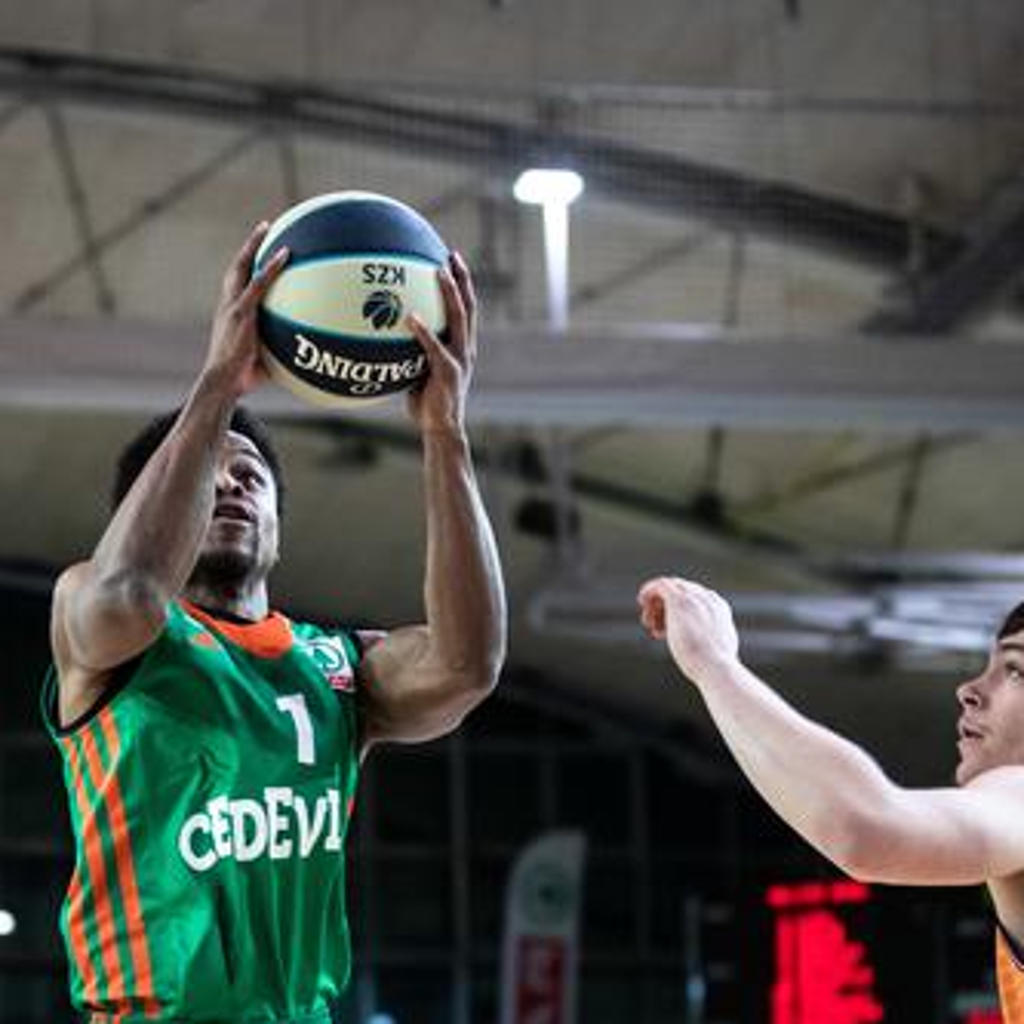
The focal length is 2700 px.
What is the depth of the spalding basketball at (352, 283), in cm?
407.4
